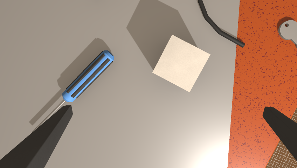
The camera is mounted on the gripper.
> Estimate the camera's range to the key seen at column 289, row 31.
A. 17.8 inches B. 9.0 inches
B
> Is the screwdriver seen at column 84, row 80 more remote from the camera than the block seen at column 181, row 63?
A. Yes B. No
A
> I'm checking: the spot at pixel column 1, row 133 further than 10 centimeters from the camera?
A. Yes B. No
A
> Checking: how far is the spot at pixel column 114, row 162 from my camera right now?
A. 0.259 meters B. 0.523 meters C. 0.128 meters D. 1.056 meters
A
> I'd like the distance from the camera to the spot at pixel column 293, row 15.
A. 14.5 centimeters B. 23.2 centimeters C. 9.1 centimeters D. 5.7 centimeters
B
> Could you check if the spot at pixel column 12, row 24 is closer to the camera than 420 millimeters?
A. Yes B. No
A
